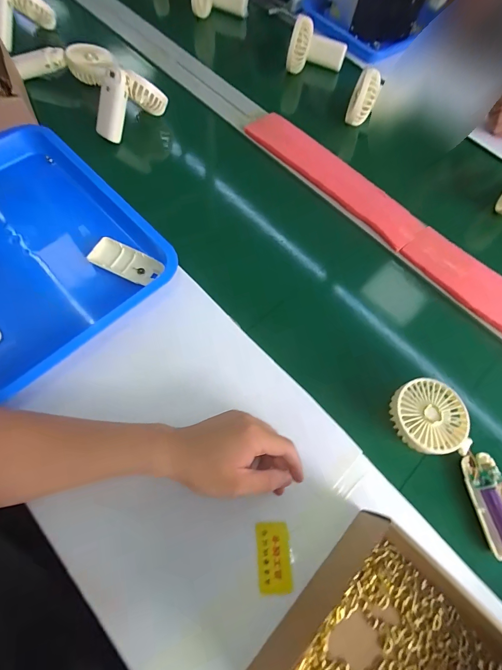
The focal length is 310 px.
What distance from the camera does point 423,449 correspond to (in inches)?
14.24

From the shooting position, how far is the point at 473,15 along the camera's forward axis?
768mm

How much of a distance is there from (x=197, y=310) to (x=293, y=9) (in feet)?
2.810

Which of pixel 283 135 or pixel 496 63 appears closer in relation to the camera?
pixel 283 135

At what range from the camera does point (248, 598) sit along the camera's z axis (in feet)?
1.078

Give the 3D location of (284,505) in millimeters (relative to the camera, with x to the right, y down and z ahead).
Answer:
(40, 202, 364)

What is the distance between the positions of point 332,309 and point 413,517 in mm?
1279

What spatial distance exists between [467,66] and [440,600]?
123.5cm

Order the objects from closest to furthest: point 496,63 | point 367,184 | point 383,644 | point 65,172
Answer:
1. point 383,644
2. point 65,172
3. point 367,184
4. point 496,63

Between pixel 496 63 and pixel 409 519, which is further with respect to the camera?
pixel 496 63

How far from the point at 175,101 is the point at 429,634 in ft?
2.877

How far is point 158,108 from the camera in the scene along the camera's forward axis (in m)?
0.570

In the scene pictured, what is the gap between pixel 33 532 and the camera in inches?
12.62

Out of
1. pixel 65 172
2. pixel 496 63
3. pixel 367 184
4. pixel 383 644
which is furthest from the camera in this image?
pixel 496 63

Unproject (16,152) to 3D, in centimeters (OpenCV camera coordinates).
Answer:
(-37.6, -29.2, 50.3)

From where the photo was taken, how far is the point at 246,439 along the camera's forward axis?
0.301 metres

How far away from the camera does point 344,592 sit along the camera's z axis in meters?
0.311

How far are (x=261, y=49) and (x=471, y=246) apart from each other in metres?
0.861

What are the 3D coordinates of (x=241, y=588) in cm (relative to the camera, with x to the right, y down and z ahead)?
(-1.0, 27.7, 33.5)

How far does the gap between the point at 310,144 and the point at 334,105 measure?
331mm

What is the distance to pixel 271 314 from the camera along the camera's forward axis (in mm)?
1685

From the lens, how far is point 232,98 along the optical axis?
0.712m

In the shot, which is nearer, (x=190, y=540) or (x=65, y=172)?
(x=190, y=540)
